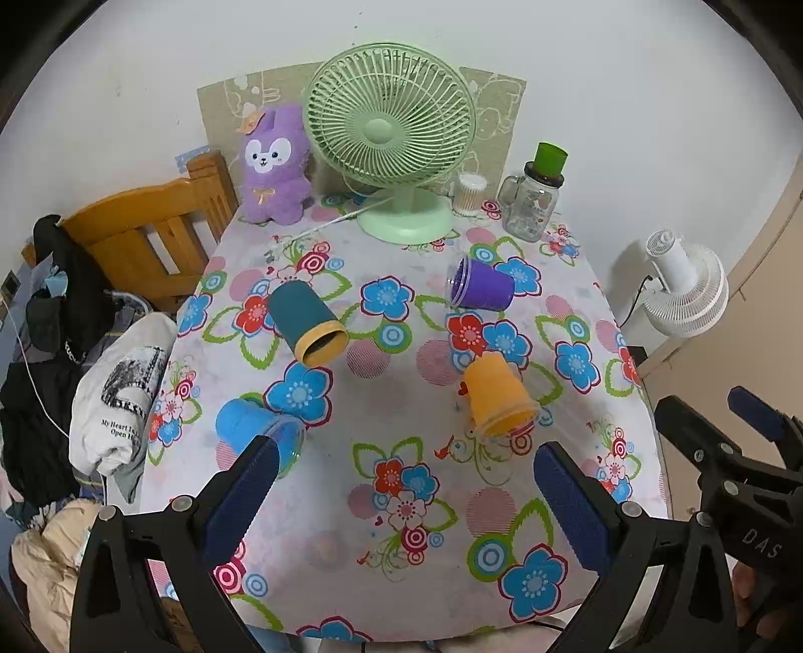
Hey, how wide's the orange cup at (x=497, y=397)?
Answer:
Approx. 6.5 centimetres
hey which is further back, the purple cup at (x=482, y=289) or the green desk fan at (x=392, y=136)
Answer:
The purple cup
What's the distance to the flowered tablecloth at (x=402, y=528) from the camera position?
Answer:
Approx. 28.1 centimetres
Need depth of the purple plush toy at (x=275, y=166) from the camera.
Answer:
Approx. 42.3 centimetres
